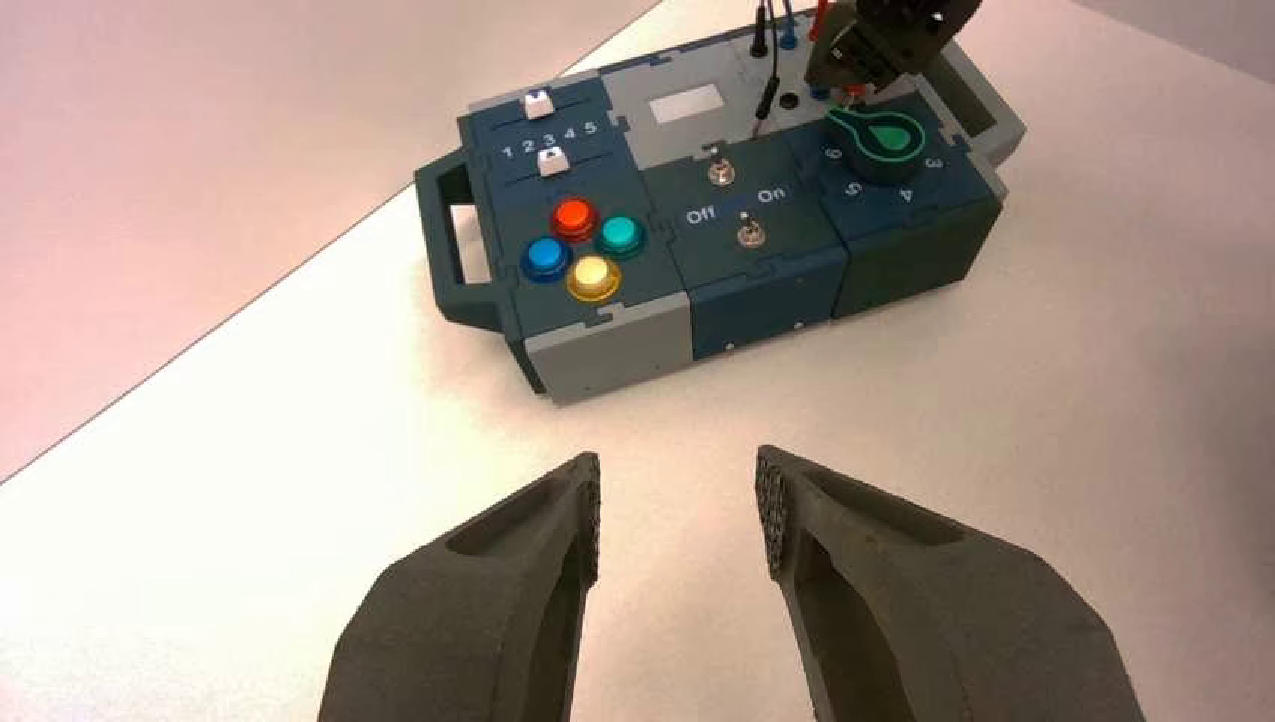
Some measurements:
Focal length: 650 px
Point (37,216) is 5.6 inches above the table.
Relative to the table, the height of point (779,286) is 2.9 inches.
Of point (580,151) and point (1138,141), point (580,151) is higher.
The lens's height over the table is 16.1 inches.
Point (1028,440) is 0.0 inches above the table.
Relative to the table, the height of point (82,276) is 3.8 inches.
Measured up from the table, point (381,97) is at 3.3 inches.
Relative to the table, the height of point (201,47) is 6.9 inches.
